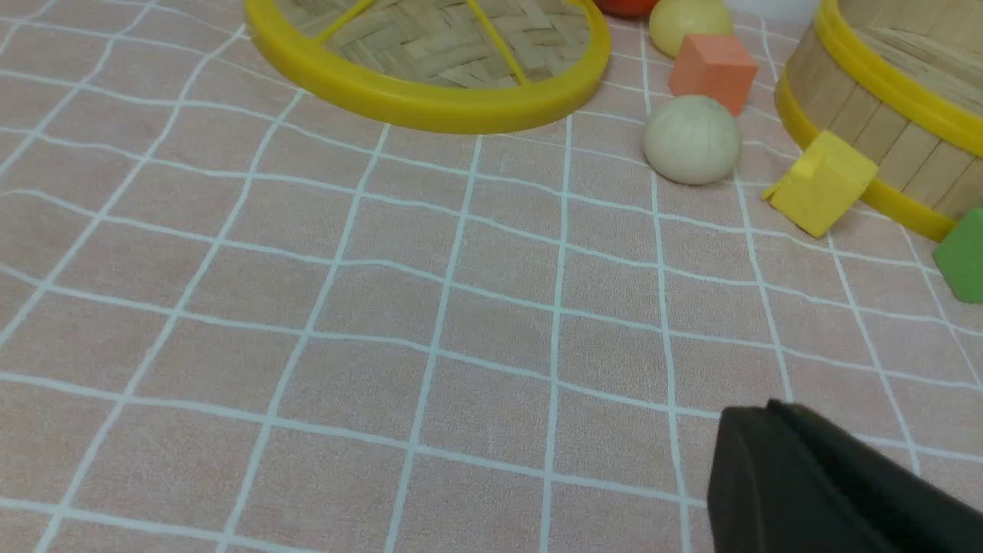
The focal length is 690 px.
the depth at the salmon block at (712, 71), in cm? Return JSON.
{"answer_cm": 40.5}
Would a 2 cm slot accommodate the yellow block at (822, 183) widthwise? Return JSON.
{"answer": false}
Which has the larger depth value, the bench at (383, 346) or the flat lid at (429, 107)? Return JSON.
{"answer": "flat lid"}
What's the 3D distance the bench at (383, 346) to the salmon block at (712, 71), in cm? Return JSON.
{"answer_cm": 26.6}
